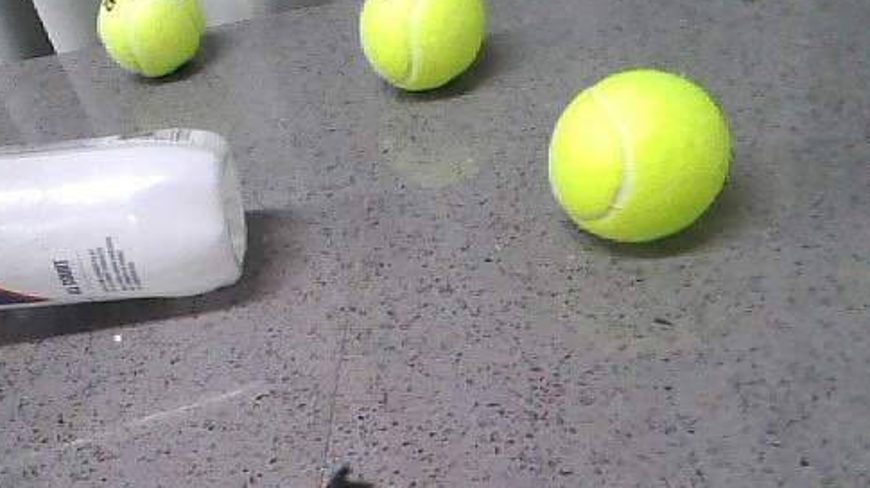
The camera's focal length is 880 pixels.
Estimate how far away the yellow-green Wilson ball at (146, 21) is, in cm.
55.0
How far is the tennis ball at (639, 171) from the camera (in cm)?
33.5
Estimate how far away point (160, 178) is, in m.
0.362
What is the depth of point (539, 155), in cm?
42.7
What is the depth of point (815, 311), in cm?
31.5
